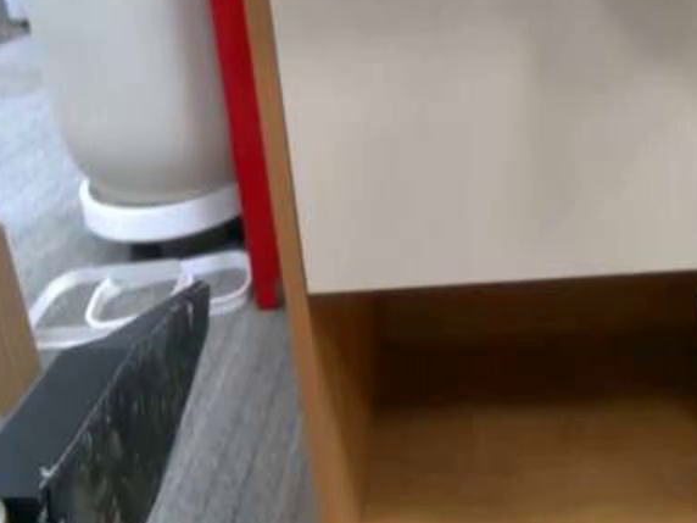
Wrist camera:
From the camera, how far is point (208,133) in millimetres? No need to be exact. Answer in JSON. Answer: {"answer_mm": 969}
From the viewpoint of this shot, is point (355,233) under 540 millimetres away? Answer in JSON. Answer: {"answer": true}
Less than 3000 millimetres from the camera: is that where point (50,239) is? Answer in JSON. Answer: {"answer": true}
